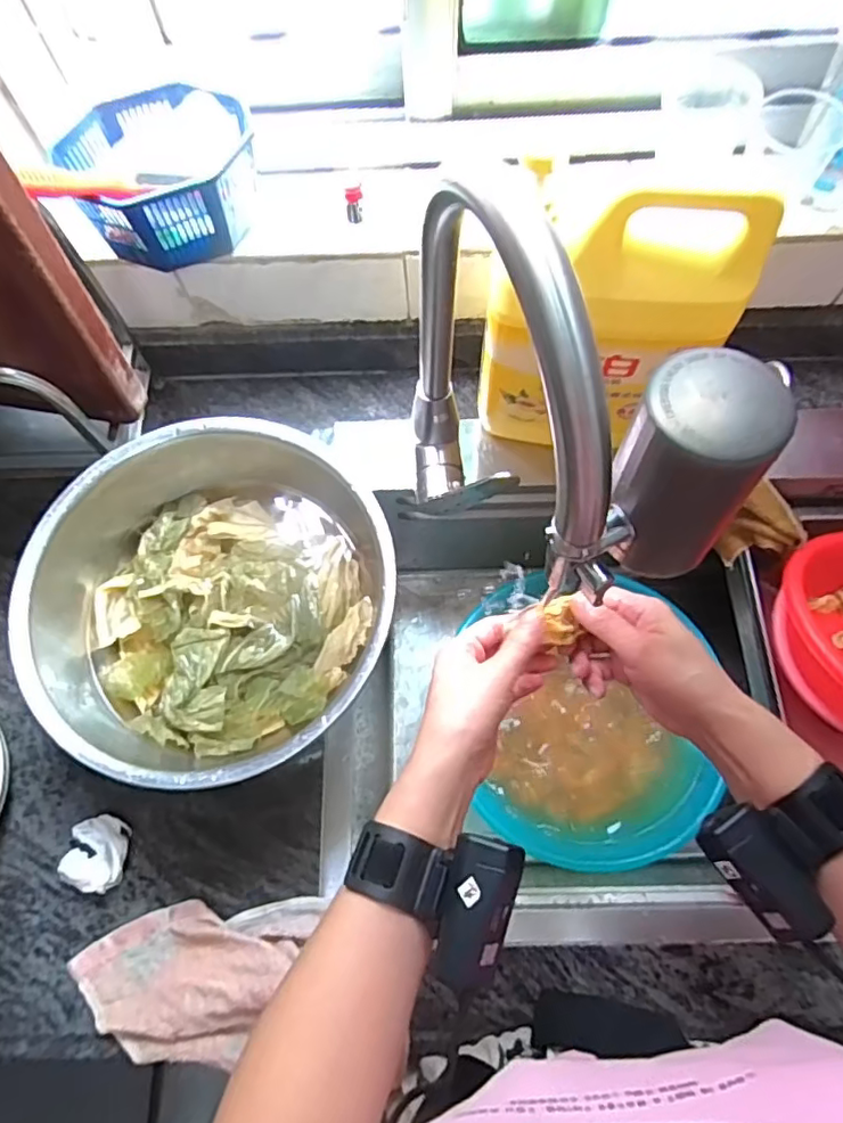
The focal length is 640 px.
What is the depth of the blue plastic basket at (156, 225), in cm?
51.7
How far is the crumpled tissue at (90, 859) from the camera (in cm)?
49.6
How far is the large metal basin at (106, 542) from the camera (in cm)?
52.1
